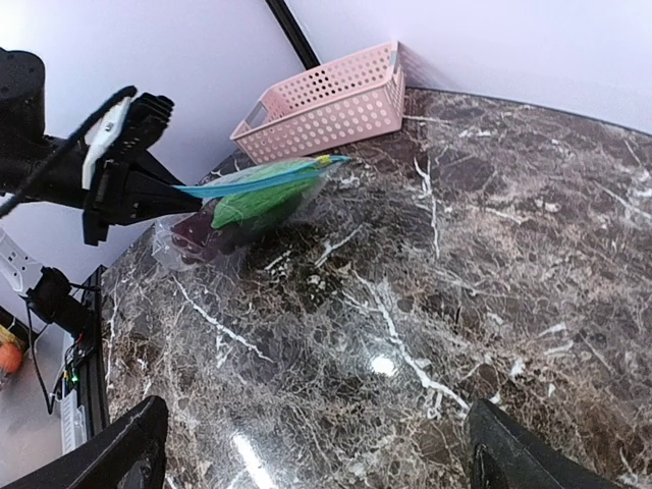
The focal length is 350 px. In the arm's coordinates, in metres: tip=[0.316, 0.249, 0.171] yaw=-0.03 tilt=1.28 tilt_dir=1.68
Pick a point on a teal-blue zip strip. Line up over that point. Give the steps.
Teal-blue zip strip: pixel (214, 191)
Going straight down, the gripper lands at: (422, 476)
Offset right in the picture ~ -0.114 m
Offset up in the picture ~ 0.220 m
Picture right, in the arm's axes = (cos(yaw), sin(yaw)) = (cos(-0.03), sin(-0.03)) = (1.000, -0.030)
Picture up, in the arm's axes = (-sin(yaw), cos(yaw)) = (0.030, 1.000)
Move = offset right * picture right + offset up * picture up = -0.114 * (1.000, -0.030) + 0.220 * (0.030, 1.000) = (-0.107, 0.223) m
Target = tip + move = (0.316, 0.249) + (-0.107, 0.223) = (0.209, 0.472) m
Distance to move = sqrt((-0.107)**2 + 0.223**2) = 0.247 m
Lined up before moving (within 0.02 m)? 0.247 >= 0.02, so no
